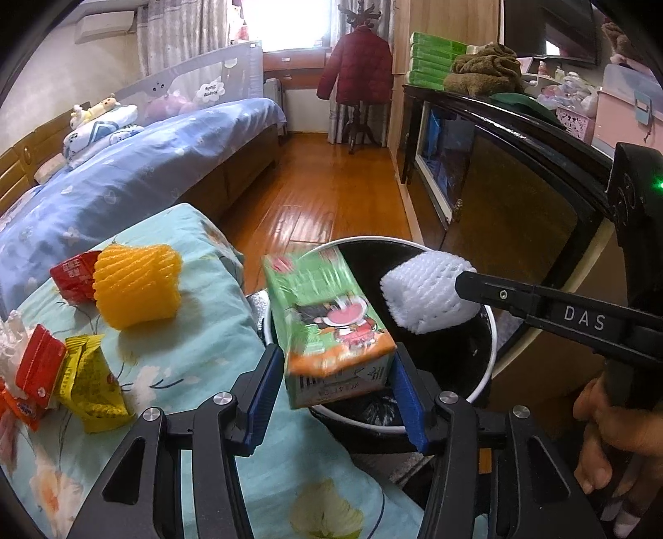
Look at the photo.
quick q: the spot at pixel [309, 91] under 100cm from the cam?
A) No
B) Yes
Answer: A) No
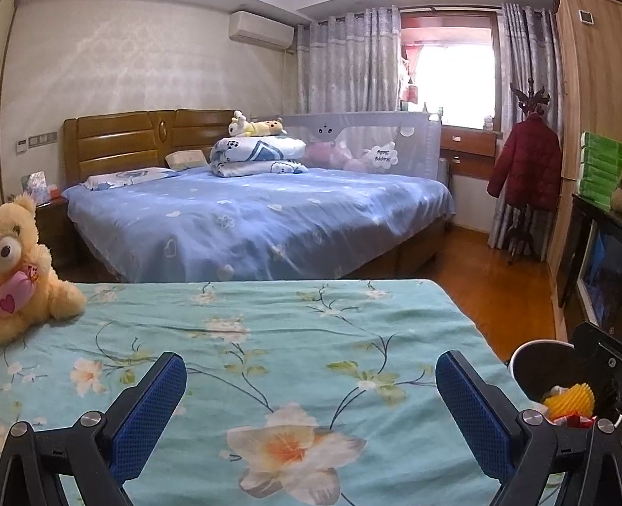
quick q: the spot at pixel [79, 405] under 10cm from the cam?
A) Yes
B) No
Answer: B) No
